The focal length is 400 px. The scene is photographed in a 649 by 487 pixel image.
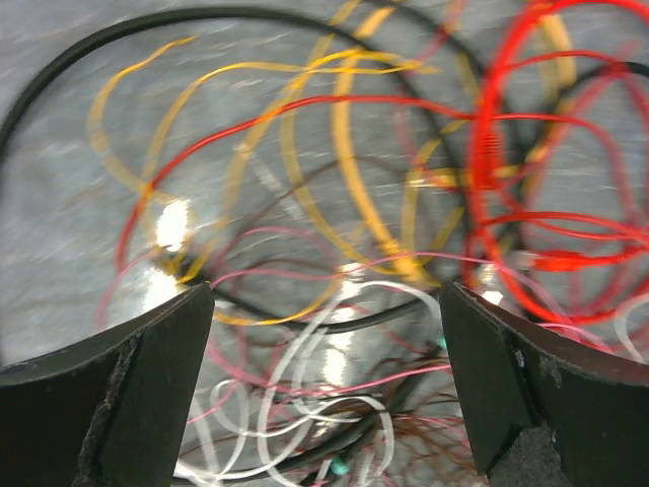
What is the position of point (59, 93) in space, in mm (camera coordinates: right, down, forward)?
(-144, -81, 209)

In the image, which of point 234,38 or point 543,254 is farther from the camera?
point 543,254

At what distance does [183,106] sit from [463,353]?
193mm

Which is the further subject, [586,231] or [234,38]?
[586,231]

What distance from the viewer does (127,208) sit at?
22.1cm

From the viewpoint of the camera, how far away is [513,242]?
0.258 meters

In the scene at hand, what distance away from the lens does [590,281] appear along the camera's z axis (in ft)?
0.916

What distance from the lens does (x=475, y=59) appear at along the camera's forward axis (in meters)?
0.242

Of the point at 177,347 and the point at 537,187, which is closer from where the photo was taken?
the point at 177,347

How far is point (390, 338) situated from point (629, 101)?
0.230 m

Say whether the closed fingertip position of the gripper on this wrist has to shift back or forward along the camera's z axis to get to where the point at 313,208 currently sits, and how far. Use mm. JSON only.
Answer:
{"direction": "forward", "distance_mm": 90}

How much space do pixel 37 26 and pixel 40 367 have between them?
0.212 m

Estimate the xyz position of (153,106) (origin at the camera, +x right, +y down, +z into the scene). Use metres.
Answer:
(-0.098, -0.077, 0.218)

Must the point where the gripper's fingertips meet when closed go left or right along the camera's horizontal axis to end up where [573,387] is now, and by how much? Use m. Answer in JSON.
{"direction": "right", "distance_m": 0.044}

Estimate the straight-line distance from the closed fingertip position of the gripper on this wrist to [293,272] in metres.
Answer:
0.095

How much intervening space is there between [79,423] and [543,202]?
27.9 centimetres

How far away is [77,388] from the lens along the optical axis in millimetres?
70

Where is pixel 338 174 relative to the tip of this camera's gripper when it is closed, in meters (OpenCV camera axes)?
(0.006, -0.061, 0.090)

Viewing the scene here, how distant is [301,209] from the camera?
238 mm

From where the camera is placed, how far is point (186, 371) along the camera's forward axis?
0.401 feet

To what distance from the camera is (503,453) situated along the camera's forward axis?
0.096 m

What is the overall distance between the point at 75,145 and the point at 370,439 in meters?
0.243

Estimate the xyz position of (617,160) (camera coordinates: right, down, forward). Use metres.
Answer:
(0.200, -0.059, 0.274)

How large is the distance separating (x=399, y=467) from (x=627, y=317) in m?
0.200

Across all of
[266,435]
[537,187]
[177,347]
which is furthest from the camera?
[537,187]

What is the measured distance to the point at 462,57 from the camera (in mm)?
244

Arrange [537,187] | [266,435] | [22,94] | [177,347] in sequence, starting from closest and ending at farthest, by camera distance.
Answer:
[177,347]
[22,94]
[266,435]
[537,187]
